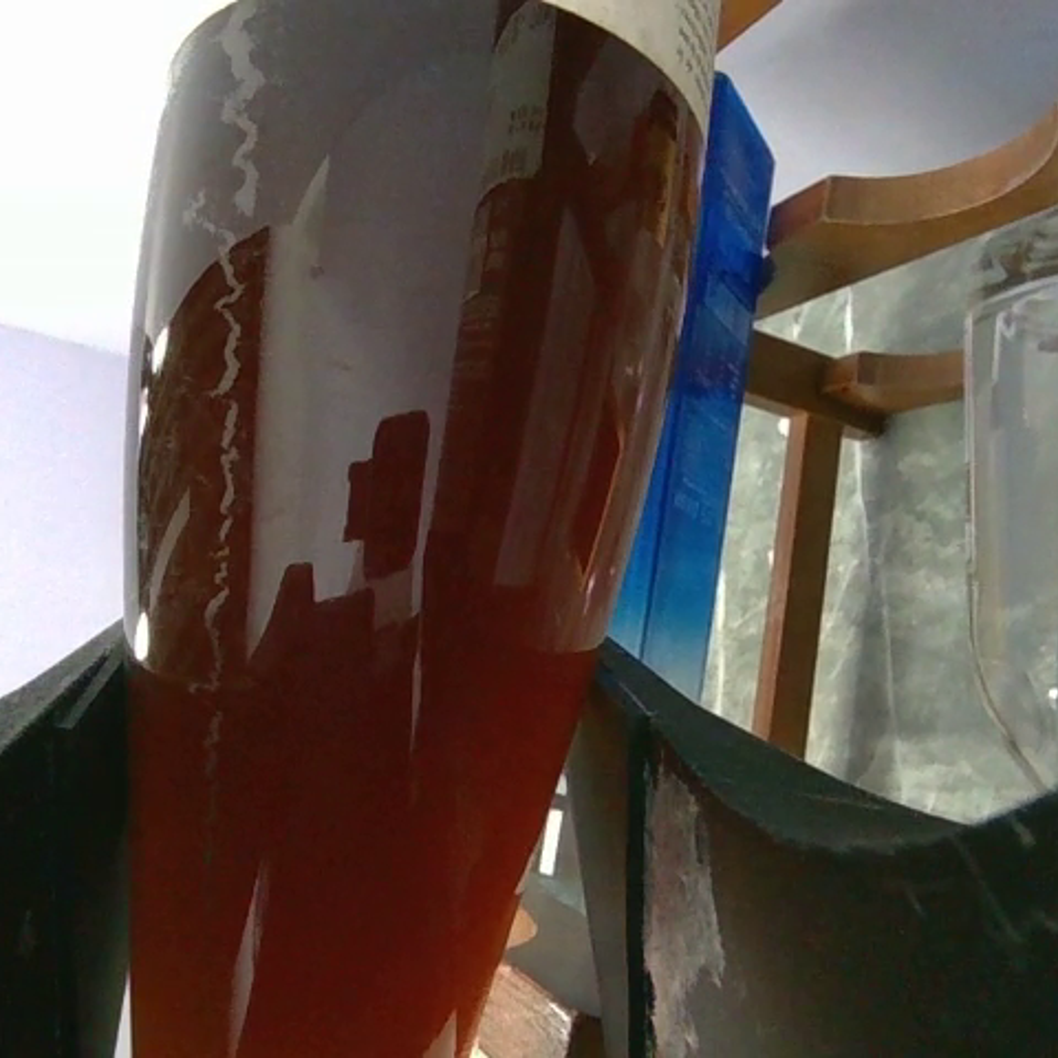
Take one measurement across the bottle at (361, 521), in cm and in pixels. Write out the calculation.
Real size ~ 6.0 cm
Opposite edges: (128, 497), (626, 550)
Size in the image = sqrt((626 - 128)**2 + (550 - 497)**2) = 501 px
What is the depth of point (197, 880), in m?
0.109
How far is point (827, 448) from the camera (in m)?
0.428
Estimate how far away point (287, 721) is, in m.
0.105
